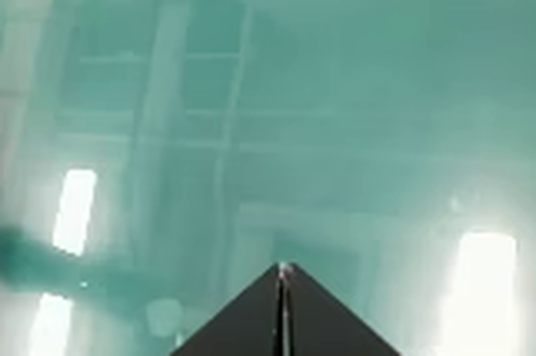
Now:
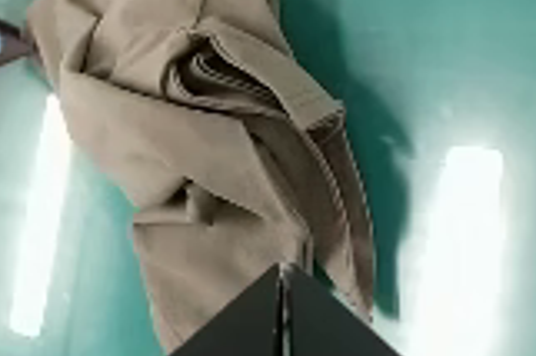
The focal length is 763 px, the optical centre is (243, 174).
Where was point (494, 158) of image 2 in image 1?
[507, 243]
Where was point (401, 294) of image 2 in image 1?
out of view
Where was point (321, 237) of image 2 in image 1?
hidden
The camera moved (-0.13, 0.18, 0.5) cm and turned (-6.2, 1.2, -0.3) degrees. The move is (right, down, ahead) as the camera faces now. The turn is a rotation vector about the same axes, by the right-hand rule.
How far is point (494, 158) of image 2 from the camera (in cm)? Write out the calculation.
In image 1: (507, 243)
Lens distortion: small
With the camera's turn undone = (507, 243) rotated by (6.2, -1.2, 0.3) degrees = (488, 161)
Parallax in x = 488 - 494 = -6 px, too small to triangulate
Estimated depth ≈ 41.5 cm
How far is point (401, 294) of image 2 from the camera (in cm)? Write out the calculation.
In image 1: out of view, so can't triangulate
Estimated depth ≈ 44.1 cm
